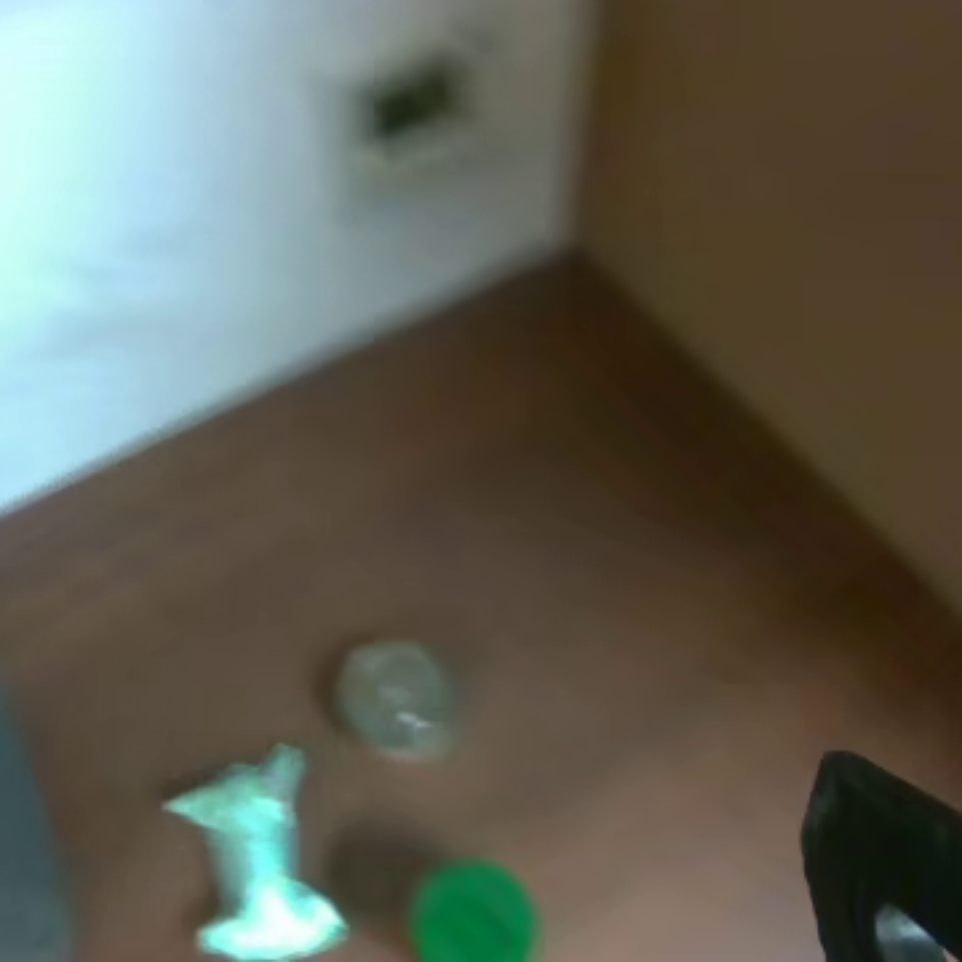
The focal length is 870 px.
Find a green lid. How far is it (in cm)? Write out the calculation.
Position in the image: (471, 909)
Opposite edges: (412, 911), (533, 911)
Apparent span = 533 - 412 = 121 px
Physical span ≈ 6.4 cm
Depth = focal length * physical span / apparent span = 870 * 6.4 / 121 = 46.0 cm
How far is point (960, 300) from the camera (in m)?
0.498
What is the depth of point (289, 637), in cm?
63.9
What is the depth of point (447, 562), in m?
0.661
